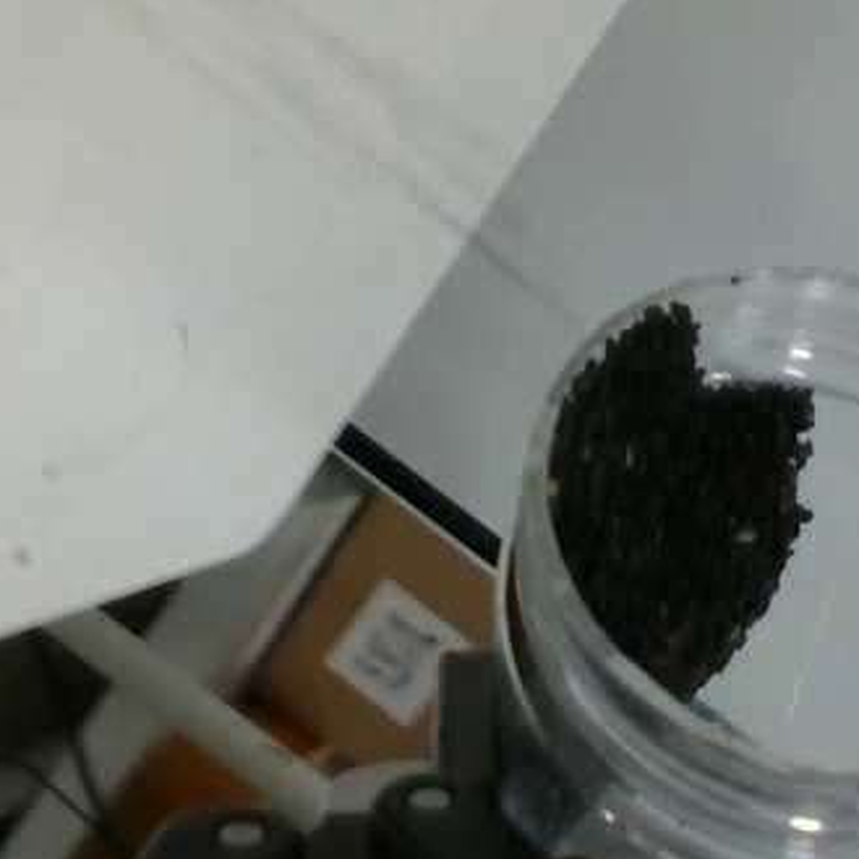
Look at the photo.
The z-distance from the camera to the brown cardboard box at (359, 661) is 141.6 cm.
